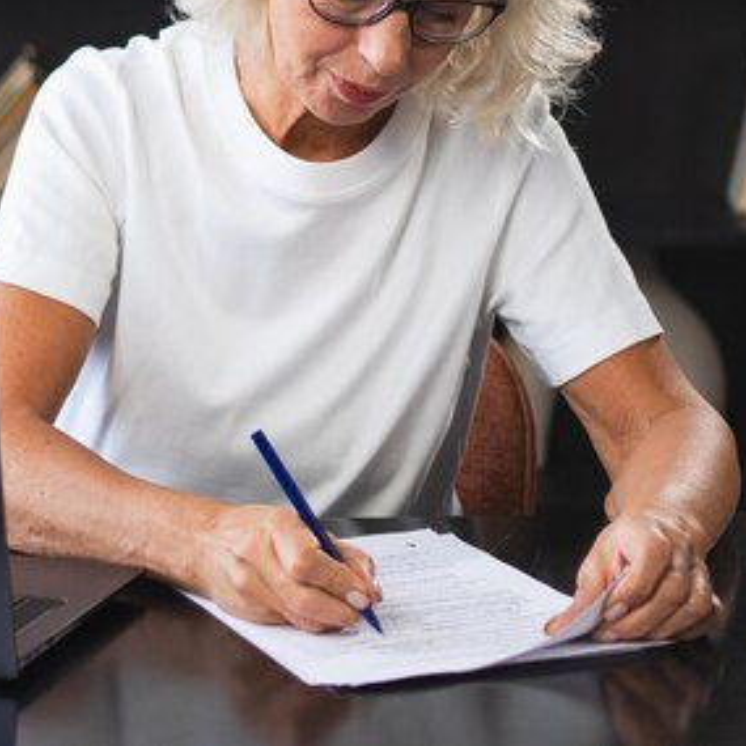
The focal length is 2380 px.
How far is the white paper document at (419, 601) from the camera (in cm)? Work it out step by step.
Edges: (186, 595), (661, 641)
True size: about 29.8 cm
Size in pixels = sqrt((661 - 186)^2 + (641 - 595)^2) = 477 px
Distance = focal length * true size / size in pixels = 2380 * 29.8 / 477 = 148.7 cm
